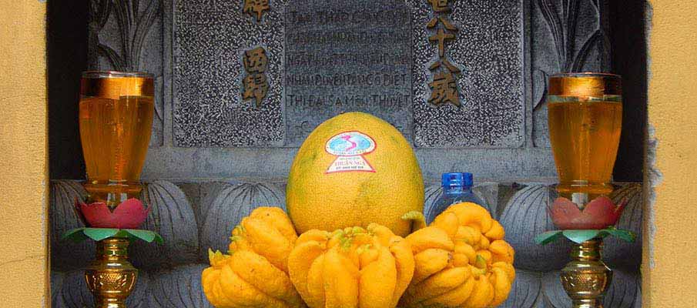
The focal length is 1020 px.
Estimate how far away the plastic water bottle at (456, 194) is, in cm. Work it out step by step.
Edge pixels: (426, 219), (484, 204)
Actual span ≈ 22.7 cm
Span in the image = √((484 − 426)² + (219 − 204)²) = 60 px
Depth = focal length × actual span ÷ span in the image = 1020 × 22.7 ÷ 60 = 385.9 cm
